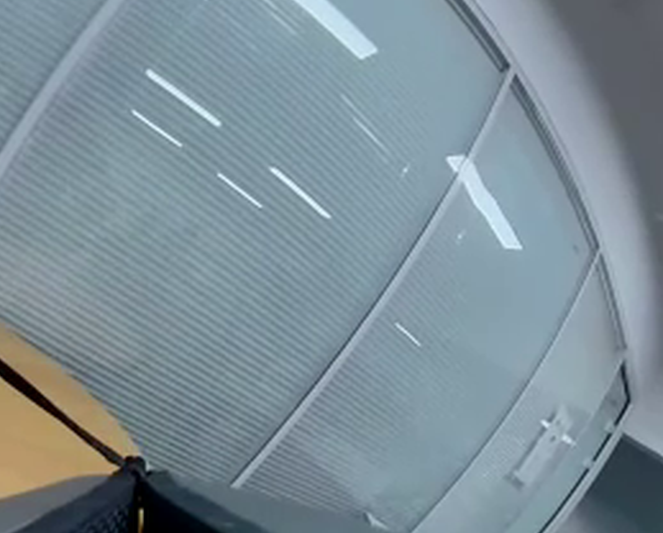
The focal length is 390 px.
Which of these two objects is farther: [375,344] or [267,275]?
[375,344]

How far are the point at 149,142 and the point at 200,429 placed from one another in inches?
32.12

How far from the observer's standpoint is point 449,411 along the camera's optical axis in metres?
1.632

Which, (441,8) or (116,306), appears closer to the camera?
(116,306)

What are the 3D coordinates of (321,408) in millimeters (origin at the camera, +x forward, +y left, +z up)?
(1253, 14, -453)

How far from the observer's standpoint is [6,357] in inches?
23.02

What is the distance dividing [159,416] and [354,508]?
0.961 meters

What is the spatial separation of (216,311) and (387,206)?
60.2cm

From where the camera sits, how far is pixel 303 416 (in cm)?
122.1

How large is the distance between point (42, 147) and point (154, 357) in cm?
61.0

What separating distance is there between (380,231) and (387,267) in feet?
0.384

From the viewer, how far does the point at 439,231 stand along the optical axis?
136.9cm

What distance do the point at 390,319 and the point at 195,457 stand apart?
0.750 m

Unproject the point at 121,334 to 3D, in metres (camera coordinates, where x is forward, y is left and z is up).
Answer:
(0.860, 0.510, -0.174)

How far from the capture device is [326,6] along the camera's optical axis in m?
1.023

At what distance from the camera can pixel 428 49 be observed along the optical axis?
1240 mm

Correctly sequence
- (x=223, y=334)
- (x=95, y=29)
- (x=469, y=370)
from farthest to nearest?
1. (x=469, y=370)
2. (x=223, y=334)
3. (x=95, y=29)

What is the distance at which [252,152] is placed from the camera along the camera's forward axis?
969 millimetres

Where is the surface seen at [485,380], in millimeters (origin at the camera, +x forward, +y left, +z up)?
(1721, -668, -460)

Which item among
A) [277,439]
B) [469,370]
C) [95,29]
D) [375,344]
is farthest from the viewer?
[469,370]

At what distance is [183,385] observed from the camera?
3.214 feet

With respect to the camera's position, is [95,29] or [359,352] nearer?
[95,29]

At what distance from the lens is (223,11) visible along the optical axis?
0.870m
